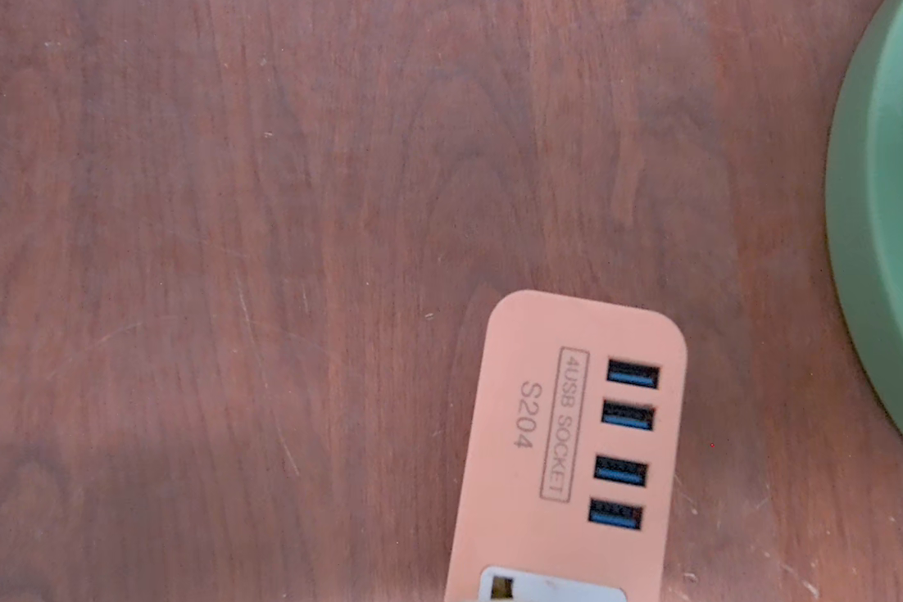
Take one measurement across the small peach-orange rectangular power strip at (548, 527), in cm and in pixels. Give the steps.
Physical size ≈ 6.1 cm
Endpoints: (457, 516), (665, 541)
Size in the image = √((665 − 457)² + (541 − 516)²) = 209 px
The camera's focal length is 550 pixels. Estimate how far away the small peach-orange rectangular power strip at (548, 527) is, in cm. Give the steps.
Depth = focal length × physical size ÷ size in the image = 550 × 6.1 ÷ 209 = 16.1 cm
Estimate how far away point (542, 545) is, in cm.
16.1
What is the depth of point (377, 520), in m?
0.163
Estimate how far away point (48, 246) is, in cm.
17.3
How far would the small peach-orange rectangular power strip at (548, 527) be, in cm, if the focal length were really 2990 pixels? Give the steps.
Depth = focal length × physical size ÷ size in the image = 2990 × 6.1 ÷ 209 = 87.3 cm
